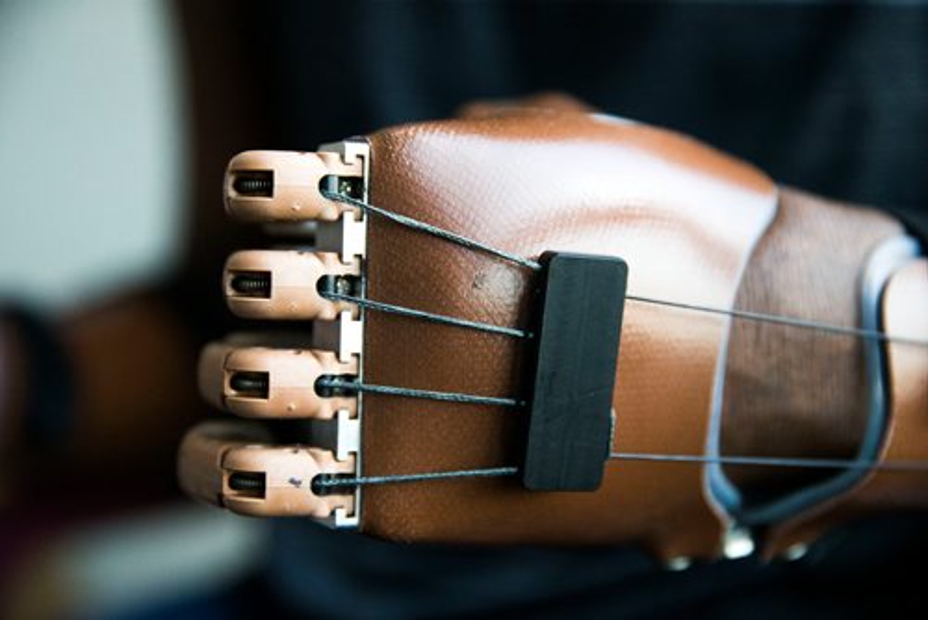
Q: how far away is the black tension cable seen at (427,316) from the camera in this shot
Roughly is fine.
A: 33 centimetres
